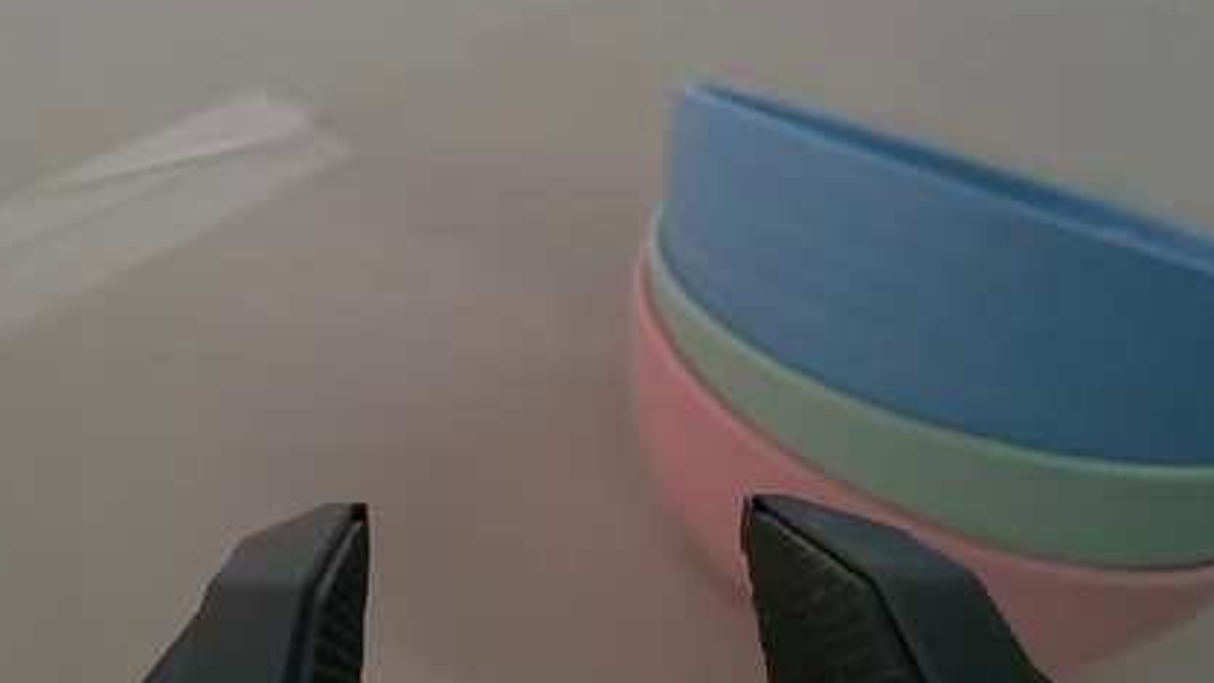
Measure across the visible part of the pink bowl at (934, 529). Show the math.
Real size ~ 10.6 cm
Opposite edges: (637, 404), (1167, 627)
Size in pixels = sqrt((1167 - 637)**2 + (627 - 404)**2) = 575 px
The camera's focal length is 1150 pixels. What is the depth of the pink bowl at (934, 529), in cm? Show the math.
Depth = focal length * real size / size in pixels = 1150 * 10.6 / 575 = 21.2 cm
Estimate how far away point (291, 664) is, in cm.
7.1
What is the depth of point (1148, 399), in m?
0.17
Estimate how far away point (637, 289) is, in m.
0.23
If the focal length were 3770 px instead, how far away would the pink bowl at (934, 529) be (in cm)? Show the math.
Depth = focal length * real size / size in pixels = 3770 * 10.6 / 575 = 69.5 cm
